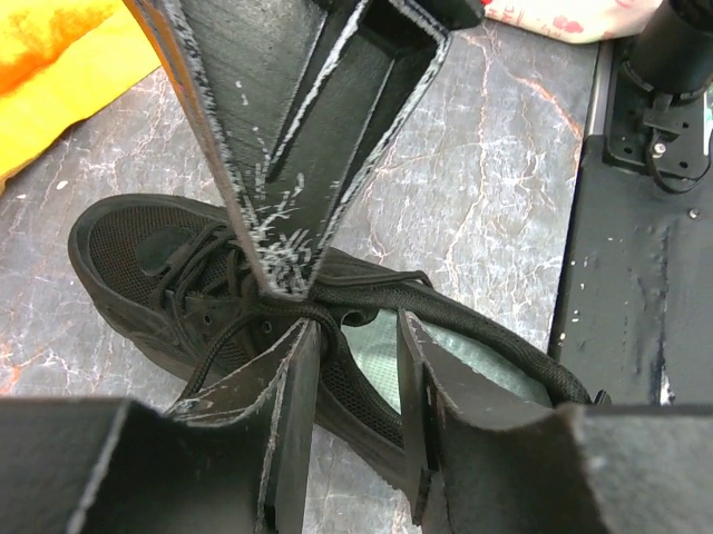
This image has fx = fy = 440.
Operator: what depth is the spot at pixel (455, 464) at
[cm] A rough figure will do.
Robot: 6 cm
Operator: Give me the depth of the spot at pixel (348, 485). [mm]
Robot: 234 mm
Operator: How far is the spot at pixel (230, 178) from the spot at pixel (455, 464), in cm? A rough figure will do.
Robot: 8 cm
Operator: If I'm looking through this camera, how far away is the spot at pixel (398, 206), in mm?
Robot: 308 mm
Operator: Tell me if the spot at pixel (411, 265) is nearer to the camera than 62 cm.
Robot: Yes
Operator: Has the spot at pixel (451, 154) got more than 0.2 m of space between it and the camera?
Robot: Yes
